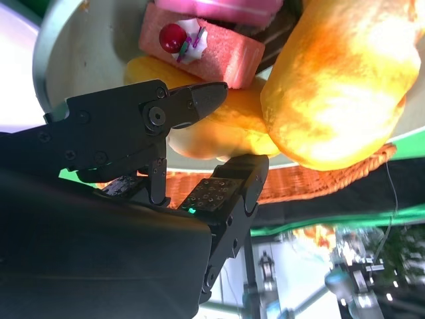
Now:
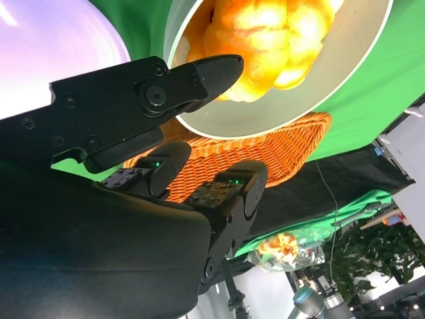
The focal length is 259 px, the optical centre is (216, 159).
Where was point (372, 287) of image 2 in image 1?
[423, 274]
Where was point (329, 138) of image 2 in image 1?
[402, 142]
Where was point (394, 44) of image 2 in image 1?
out of view
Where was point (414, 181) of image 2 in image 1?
out of view
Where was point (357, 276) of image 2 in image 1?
[410, 261]
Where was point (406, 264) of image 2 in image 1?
out of view
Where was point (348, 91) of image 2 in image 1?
out of view
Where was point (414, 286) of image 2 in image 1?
out of view
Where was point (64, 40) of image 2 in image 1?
out of view
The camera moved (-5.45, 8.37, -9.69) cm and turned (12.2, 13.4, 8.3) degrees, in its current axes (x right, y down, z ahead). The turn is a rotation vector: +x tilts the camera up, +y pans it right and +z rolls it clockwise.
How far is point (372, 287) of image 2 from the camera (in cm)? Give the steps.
Same point in image 1: (423, 274)
Lens distortion: small
Corrected for the turn = (423, 274) rotated by (-12.2, -13.4, -8.3) degrees = (370, 296)
Shift in y = 296 - 287 = 9 px, too small to triangulate
Estimated depth ≈ 397.2 cm
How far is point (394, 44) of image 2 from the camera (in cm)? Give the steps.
Same point in image 1: out of view, so can't triangulate
Estimated depth ≈ 40.6 cm
